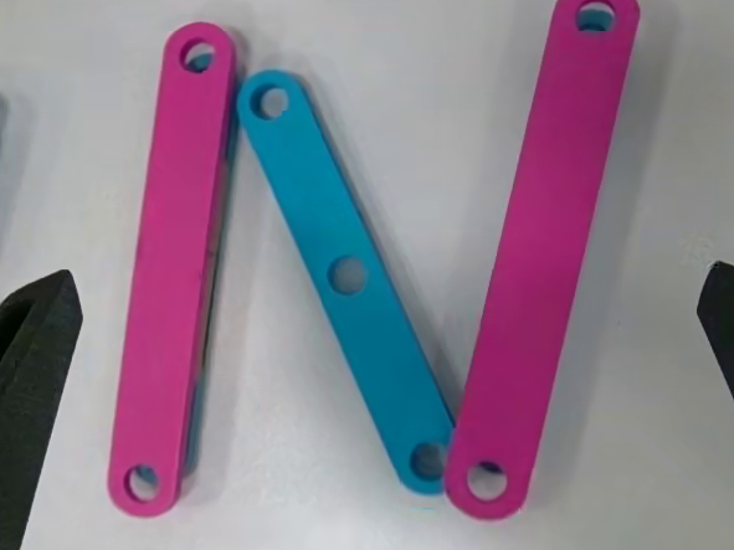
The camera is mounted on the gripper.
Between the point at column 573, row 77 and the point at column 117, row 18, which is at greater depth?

The point at column 117, row 18

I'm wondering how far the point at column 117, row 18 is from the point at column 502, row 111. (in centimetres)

11.1 cm

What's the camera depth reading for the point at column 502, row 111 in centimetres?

21.0 cm

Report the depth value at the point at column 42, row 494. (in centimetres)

21.6 cm

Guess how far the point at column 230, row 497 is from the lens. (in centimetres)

20.7 cm

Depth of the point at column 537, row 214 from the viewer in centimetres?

19.1 cm

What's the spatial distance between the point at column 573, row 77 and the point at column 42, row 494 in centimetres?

17.5 cm

